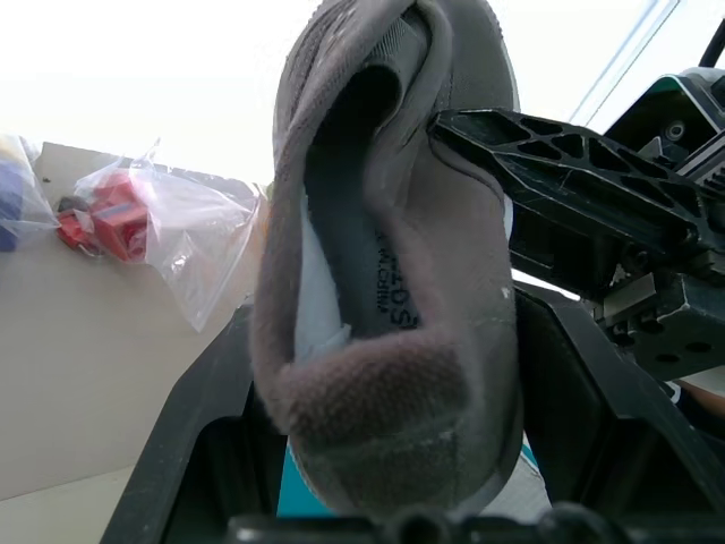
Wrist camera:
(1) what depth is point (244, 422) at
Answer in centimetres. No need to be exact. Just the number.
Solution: 6
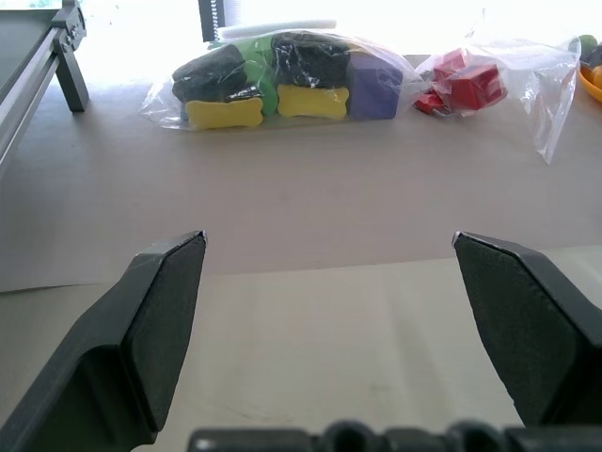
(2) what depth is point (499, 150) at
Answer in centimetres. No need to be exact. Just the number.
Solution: 33
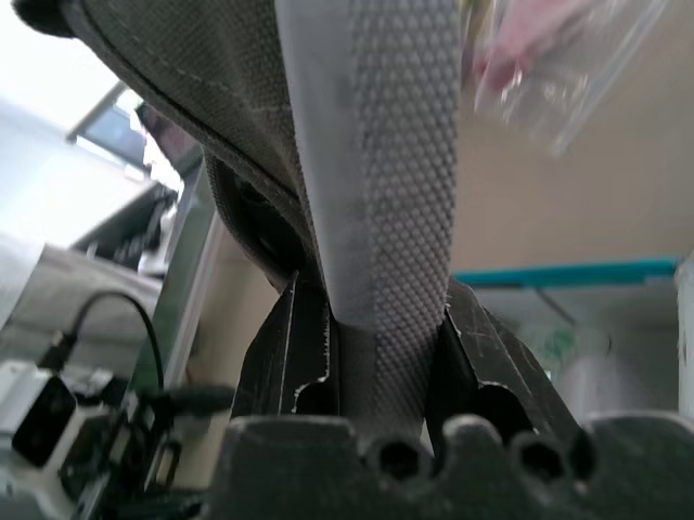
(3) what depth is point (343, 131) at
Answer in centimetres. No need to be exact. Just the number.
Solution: 7
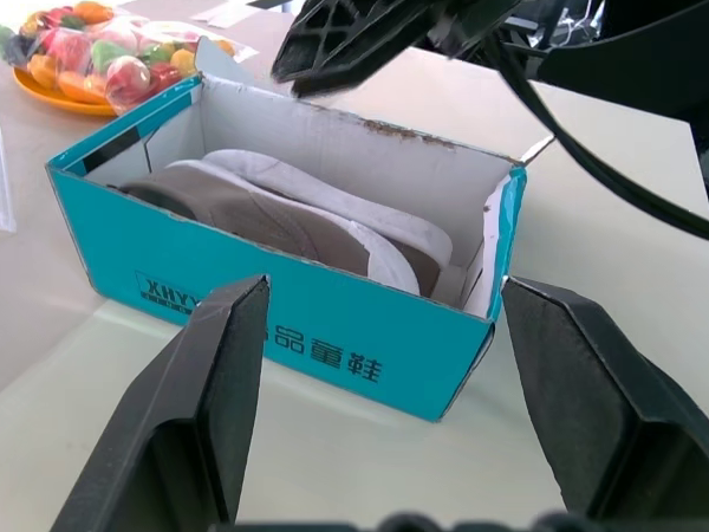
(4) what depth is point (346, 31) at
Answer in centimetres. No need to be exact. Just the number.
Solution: 15
